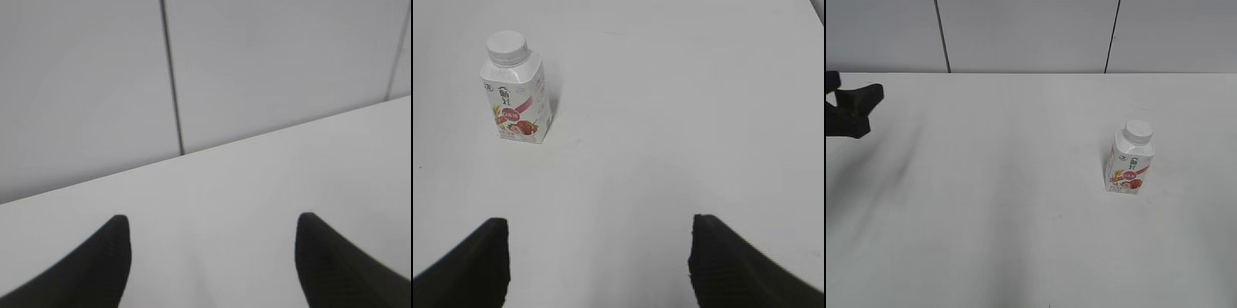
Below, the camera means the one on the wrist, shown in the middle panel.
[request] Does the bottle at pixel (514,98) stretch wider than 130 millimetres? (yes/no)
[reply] no
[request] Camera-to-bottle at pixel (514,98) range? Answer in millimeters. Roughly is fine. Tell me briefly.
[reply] Looks like 385 millimetres.
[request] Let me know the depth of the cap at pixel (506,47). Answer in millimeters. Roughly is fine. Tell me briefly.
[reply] Approximately 360 millimetres.
